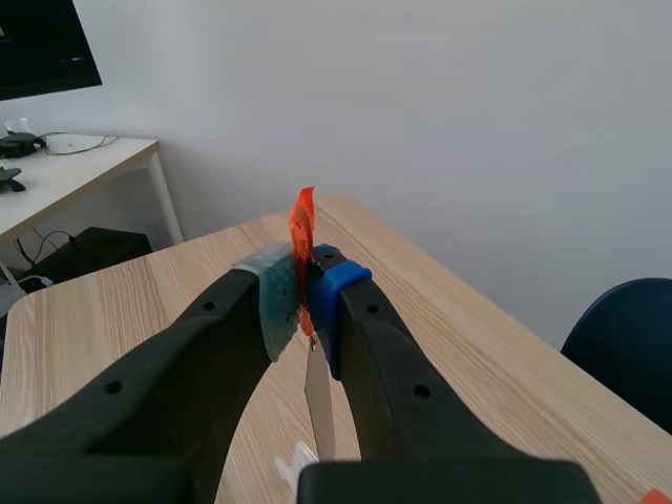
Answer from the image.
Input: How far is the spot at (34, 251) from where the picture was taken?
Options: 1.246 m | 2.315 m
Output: 1.246 m
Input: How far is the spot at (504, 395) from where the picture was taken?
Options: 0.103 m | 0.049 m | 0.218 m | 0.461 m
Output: 0.461 m
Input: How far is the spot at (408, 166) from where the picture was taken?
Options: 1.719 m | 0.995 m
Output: 0.995 m
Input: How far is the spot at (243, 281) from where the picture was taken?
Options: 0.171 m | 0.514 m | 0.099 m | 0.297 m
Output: 0.099 m
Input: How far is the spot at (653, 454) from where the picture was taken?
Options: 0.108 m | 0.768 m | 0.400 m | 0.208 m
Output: 0.400 m
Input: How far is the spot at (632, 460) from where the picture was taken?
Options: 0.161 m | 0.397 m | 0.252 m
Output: 0.397 m
